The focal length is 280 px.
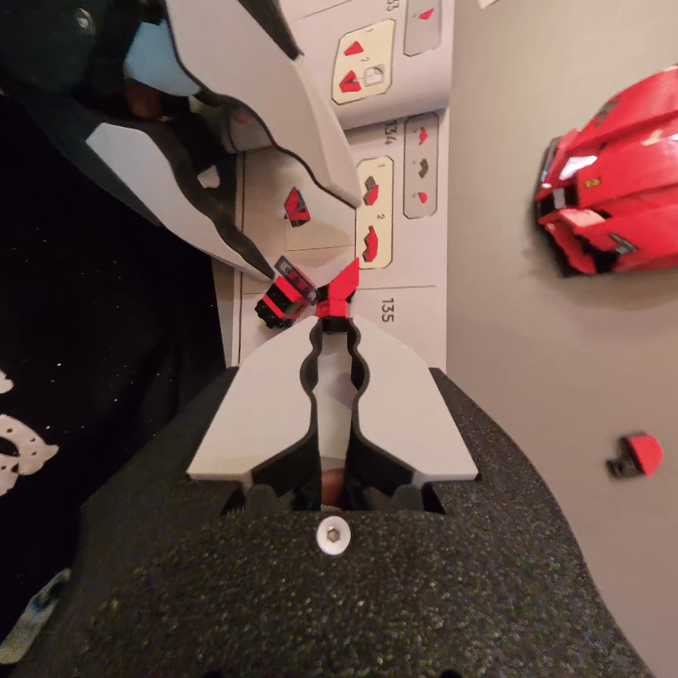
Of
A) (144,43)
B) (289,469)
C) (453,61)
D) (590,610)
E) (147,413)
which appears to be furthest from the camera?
(147,413)

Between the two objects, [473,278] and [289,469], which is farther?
[473,278]

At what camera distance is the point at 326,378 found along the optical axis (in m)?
0.160

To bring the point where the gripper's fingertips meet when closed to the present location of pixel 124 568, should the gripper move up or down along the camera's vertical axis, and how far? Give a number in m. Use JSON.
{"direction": "down", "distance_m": 0.048}

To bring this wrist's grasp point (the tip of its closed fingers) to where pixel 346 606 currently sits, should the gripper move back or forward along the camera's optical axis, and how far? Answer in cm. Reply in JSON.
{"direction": "back", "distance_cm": 10.2}

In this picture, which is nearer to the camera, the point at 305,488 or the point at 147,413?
the point at 305,488

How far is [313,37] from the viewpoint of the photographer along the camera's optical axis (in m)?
0.167

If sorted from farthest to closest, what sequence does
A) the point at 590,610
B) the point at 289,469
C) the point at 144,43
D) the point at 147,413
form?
the point at 147,413 > the point at 144,43 > the point at 289,469 > the point at 590,610

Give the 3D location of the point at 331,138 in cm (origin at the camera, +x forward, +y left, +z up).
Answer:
(11.3, 0.3, 7.9)

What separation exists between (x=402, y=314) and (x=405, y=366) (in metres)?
0.058

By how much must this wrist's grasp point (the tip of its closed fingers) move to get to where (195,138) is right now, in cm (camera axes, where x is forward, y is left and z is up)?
(1.2, 7.7, 10.2)

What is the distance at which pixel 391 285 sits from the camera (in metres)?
0.151

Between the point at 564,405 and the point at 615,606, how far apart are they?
8.3cm

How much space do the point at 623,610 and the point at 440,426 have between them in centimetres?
13.2

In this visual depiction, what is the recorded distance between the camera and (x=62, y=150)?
4.74 inches

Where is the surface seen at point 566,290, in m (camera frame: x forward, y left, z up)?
(0.128, -0.102, 0.022)

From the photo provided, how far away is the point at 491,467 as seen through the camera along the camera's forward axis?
0.217 ft

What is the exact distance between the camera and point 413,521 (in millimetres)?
52

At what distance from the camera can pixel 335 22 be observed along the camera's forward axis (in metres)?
0.164

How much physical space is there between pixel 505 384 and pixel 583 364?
3.2cm

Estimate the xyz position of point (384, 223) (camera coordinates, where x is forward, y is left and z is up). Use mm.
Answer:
(154, -25, 63)

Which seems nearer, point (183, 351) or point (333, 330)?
point (333, 330)

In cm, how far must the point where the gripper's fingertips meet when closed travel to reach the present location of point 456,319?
6.0

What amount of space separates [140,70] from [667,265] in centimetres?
21.8

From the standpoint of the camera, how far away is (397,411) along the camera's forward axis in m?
0.080

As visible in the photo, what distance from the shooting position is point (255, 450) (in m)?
0.069

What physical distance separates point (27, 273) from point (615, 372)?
0.290m
